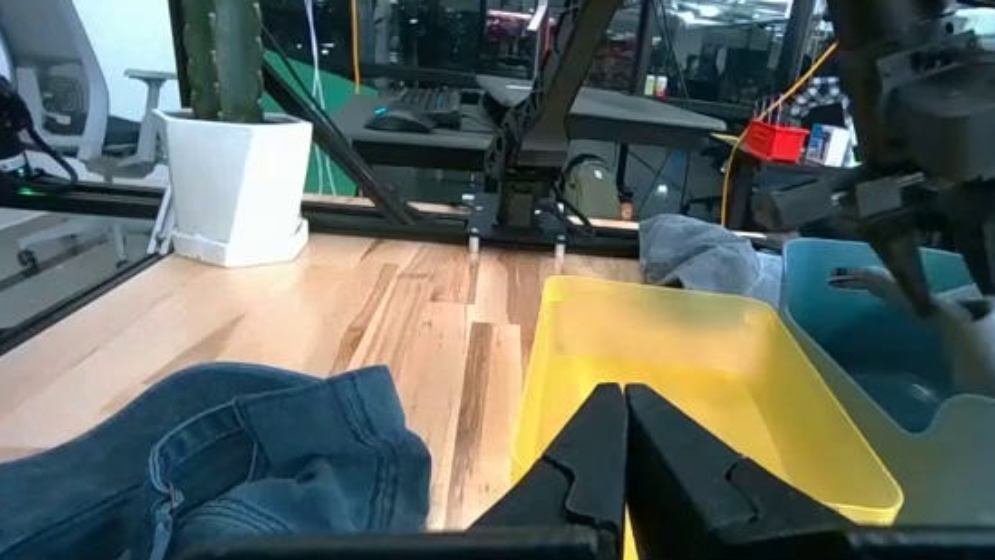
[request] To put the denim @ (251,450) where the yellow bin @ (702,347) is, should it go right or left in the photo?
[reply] right
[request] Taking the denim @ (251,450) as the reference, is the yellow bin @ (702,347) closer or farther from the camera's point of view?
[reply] farther
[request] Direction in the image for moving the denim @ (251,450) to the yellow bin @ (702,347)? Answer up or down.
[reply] up
